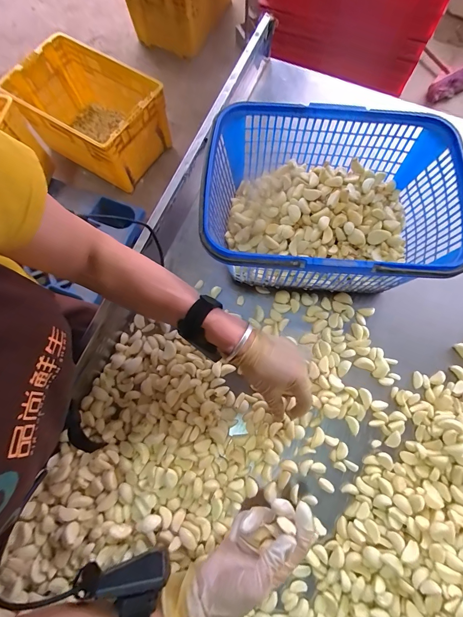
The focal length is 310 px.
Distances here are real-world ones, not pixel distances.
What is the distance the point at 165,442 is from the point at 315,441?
214 millimetres

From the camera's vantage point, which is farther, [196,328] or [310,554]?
[310,554]

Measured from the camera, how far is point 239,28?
1.854 m

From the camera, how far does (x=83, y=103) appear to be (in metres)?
1.725

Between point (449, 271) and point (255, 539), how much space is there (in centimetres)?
38.4

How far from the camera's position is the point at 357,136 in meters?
0.447

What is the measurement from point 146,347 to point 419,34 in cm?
143.4

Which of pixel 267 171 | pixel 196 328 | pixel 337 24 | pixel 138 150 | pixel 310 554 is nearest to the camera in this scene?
pixel 196 328

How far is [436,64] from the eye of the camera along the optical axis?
170.7cm

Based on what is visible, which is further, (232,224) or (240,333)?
(232,224)

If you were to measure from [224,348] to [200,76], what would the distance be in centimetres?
190.4

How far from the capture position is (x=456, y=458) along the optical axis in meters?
0.412

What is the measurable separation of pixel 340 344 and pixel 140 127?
1.345 meters

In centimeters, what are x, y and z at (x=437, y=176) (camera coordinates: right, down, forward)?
(29.3, -18.7, 43.3)

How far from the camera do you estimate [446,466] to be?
417mm

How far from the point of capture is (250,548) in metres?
0.361

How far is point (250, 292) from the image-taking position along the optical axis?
0.516m

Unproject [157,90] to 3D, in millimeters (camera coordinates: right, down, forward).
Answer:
(-311, -918, 1328)

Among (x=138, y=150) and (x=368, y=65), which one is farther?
(x=138, y=150)

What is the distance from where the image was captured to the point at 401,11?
1.051 m

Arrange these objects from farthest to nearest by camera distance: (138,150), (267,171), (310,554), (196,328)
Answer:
(138,150) → (267,171) → (310,554) → (196,328)

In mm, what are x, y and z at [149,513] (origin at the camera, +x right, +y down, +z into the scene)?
(-107, 269, 406)

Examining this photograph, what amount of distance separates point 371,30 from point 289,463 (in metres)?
1.455
